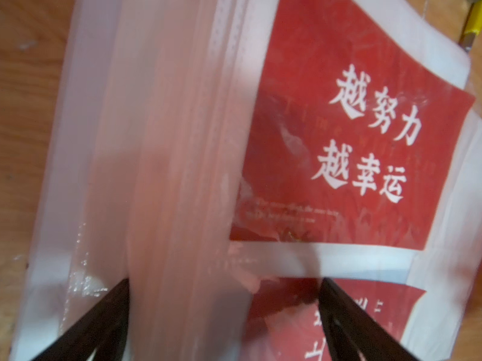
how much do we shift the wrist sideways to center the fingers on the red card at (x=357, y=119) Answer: 2.4 inches right
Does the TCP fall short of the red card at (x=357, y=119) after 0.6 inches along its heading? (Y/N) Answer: Y
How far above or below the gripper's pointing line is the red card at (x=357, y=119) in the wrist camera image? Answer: 2.7 inches up
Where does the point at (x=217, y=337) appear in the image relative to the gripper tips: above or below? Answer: below
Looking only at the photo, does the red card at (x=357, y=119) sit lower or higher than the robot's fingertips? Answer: higher
